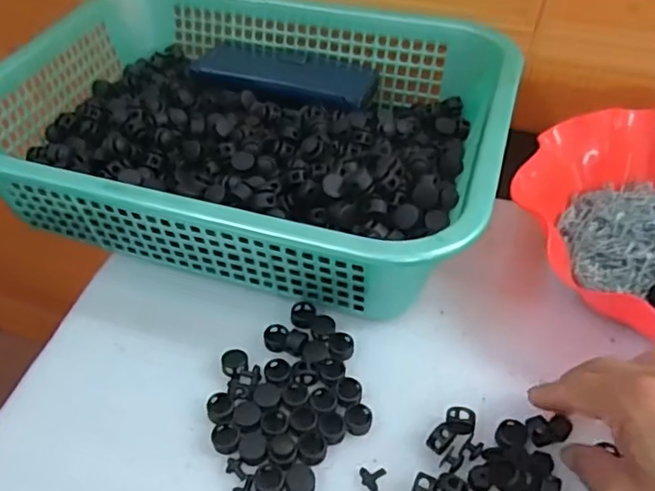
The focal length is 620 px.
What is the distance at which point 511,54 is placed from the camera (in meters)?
0.50

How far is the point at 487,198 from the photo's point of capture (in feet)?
1.23

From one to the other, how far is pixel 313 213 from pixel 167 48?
1.000ft

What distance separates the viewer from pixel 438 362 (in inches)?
16.34

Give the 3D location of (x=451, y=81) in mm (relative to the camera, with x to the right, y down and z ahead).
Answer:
(110, -146, 560)

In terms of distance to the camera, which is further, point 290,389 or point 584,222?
point 584,222

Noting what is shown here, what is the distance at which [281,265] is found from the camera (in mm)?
404

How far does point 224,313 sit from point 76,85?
27.3 cm

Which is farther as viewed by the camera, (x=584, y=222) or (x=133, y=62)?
(x=133, y=62)

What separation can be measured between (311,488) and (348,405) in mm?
54

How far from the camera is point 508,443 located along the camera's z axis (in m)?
0.37

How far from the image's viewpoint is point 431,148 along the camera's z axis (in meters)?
0.50

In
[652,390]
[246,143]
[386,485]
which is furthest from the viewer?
[246,143]

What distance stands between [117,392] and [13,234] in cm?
111.0

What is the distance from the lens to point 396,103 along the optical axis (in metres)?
0.59

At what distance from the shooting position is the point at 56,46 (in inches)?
21.18

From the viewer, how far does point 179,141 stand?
1.618 ft

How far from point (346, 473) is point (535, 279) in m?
0.21

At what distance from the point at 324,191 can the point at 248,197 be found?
55 mm

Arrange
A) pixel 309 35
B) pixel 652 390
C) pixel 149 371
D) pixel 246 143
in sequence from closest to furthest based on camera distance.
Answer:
1. pixel 652 390
2. pixel 149 371
3. pixel 246 143
4. pixel 309 35

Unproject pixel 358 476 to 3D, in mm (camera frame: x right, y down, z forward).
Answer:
(17, 132, 358)

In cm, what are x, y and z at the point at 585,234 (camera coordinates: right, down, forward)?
(18.9, -0.8, 46.7)
